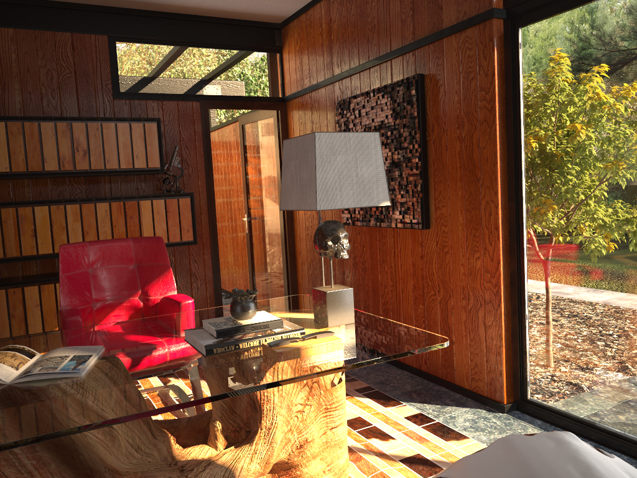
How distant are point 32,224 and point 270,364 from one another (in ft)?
8.44

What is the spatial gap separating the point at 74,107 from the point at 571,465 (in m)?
3.86

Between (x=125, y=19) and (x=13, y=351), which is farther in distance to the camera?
(x=125, y=19)

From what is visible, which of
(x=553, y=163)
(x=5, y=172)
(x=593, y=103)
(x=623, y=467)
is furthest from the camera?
(x=5, y=172)

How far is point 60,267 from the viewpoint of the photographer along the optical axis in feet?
9.32

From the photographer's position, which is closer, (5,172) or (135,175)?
(5,172)

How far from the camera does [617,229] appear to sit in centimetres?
225

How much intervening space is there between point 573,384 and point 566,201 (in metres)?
0.83

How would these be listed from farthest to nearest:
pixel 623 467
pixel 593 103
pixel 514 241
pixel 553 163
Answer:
1. pixel 514 241
2. pixel 553 163
3. pixel 593 103
4. pixel 623 467

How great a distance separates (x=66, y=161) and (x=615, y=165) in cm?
321

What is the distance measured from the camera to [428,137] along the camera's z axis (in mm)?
3114

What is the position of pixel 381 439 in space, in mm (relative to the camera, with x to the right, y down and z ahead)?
(292, 927, 2548)

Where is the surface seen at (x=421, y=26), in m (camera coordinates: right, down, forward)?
(0.57, -1.19, 3.08)

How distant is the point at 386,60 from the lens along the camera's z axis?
336 centimetres

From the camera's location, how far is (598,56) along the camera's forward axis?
2258 millimetres

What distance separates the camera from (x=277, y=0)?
4083 mm

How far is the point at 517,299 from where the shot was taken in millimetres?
2724

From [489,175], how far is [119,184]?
2.71m

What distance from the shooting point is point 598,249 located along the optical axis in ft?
7.66

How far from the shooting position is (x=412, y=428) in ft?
8.69

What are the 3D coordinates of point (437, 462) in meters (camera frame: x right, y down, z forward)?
(0.50, 0.94, 2.31)

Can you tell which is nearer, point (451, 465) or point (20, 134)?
point (451, 465)

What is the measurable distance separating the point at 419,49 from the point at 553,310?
1591 millimetres
